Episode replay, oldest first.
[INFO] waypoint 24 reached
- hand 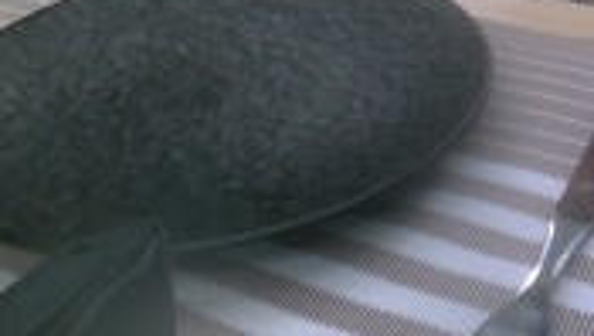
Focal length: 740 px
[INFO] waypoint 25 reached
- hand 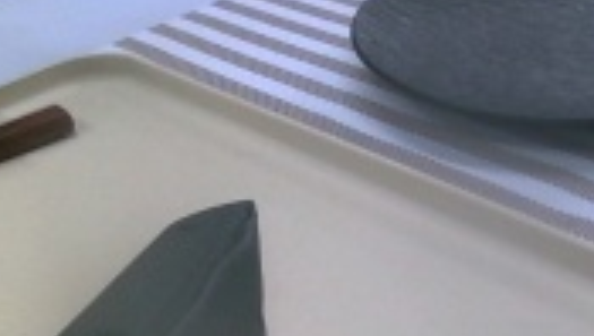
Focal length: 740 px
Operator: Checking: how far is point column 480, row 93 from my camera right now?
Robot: around 306 mm
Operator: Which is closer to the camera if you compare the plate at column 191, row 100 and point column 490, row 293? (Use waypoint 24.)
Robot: point column 490, row 293
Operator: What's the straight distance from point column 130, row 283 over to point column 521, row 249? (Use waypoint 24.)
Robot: around 156 mm
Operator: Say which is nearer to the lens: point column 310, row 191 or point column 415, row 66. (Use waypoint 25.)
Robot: point column 310, row 191
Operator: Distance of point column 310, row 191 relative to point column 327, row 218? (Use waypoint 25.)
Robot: around 19 mm
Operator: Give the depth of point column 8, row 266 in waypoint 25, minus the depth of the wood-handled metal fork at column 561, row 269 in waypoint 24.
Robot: 71 mm
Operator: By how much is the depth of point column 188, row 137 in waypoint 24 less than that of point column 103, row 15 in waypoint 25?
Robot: 208 mm
